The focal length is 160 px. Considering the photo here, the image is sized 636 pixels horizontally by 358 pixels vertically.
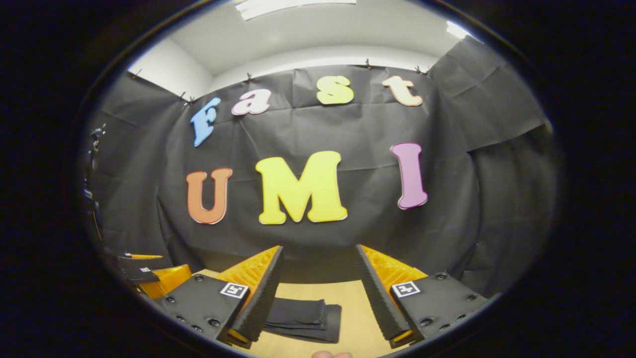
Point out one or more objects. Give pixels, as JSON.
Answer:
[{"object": "jeans", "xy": [302, 318]}]

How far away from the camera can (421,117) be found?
623 millimetres

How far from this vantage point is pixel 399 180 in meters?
0.64

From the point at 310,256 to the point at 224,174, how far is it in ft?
1.86

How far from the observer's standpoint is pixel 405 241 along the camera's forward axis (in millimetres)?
641

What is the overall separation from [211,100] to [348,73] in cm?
79.9

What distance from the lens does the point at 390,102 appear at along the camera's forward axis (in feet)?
2.09

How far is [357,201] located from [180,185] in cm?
85.3

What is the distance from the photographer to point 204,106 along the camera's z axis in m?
0.66

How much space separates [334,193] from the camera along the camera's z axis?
0.65m

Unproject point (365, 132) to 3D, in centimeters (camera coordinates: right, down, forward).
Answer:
(22.2, -30.9, 64.8)

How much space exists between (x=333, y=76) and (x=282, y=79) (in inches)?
10.52

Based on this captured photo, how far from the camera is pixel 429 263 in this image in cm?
63.3

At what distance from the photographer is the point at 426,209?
0.63 meters

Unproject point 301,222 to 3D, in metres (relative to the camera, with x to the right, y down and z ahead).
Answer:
(-0.054, 0.128, 0.655)
